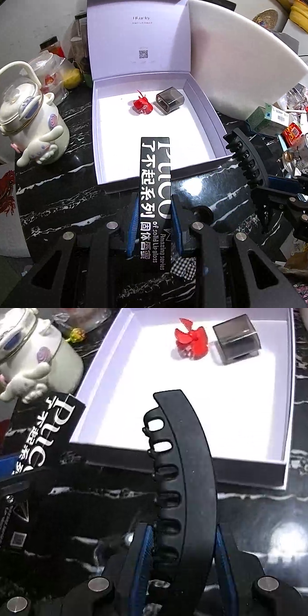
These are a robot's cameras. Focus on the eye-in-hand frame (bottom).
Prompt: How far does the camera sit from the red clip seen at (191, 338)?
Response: roughly 30.2 cm

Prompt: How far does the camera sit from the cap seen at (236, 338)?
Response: roughly 26.6 cm

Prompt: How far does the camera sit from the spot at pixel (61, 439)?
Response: roughly 18.1 cm

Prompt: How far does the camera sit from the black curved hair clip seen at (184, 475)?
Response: roughly 12.0 cm

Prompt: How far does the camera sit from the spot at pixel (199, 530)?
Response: roughly 11.3 cm

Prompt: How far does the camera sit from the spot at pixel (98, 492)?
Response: roughly 30.7 cm

